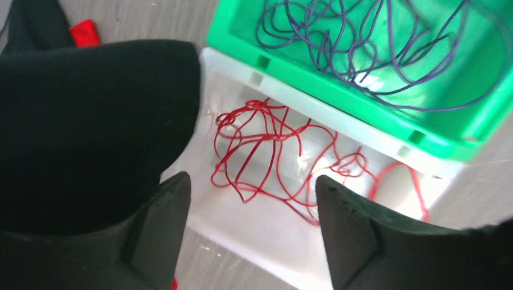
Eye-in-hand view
From the end effector fingertips to the white bin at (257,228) it is 7 centimeters.
